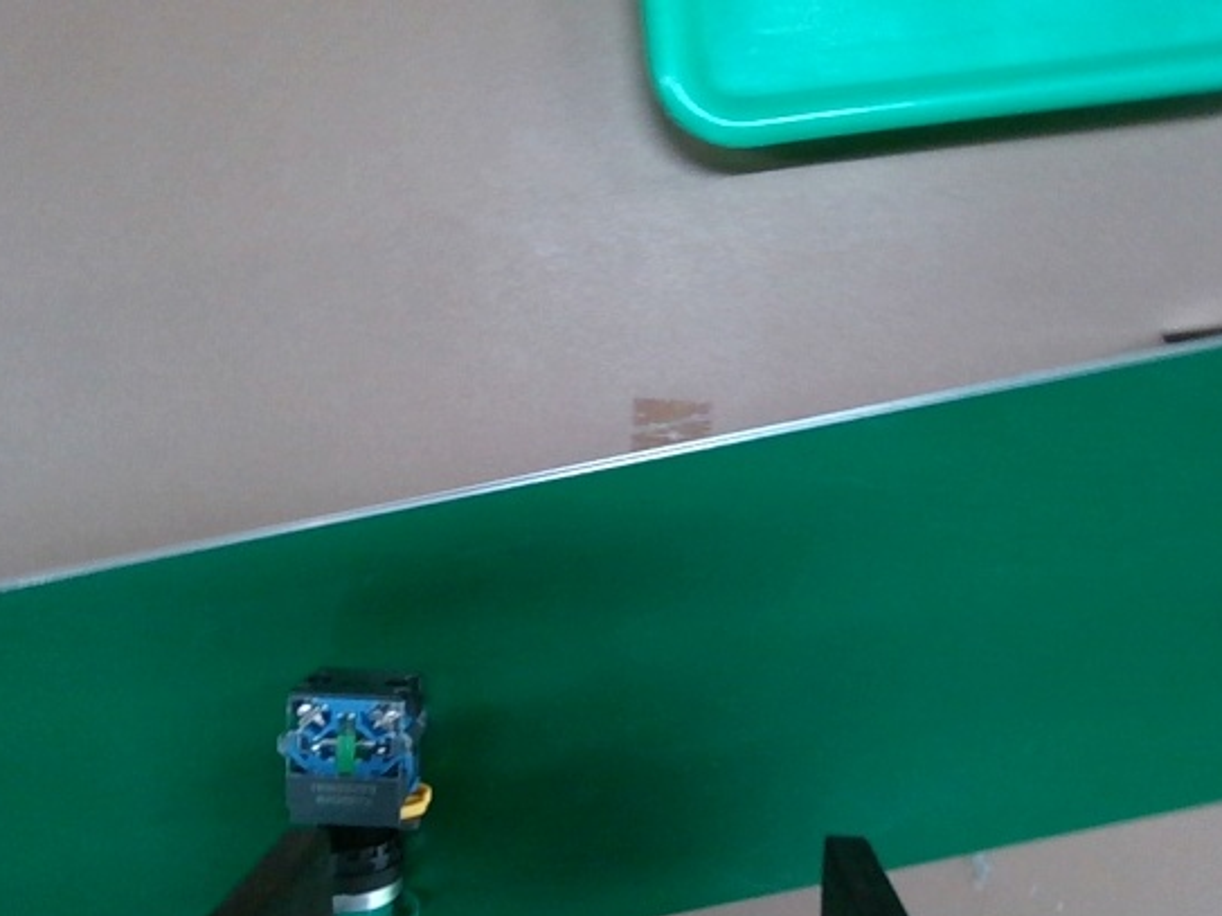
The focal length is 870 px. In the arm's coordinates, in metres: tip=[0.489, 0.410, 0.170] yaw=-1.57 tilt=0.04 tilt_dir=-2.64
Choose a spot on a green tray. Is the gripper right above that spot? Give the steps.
Green tray: pixel (750, 73)
Where the gripper would land: (598, 685)
Error right in the image ≈ 0.056 m
Error up in the image ≈ 0.201 m
Image right, in the arm's axes = (cos(yaw), sin(yaw)) = (cos(-1.57), sin(-1.57)) = (0.001, -1.000)
Image up, in the arm's axes = (-sin(yaw), cos(yaw)) = (1.000, 0.001)
Move = error right * image right + error up * image up = 0.056 * (0.001, -1.000) + 0.201 * (1.000, 0.001) = (0.201, -0.056) m
Goal = tip + move = (0.489, 0.410) + (0.201, -0.056) = (0.690, 0.354) m
Distance to move = sqrt(0.201^2 + (-0.056)^2) = 0.209 m
Lined up (within 0.02 m)? 0.209 >= 0.02, so no
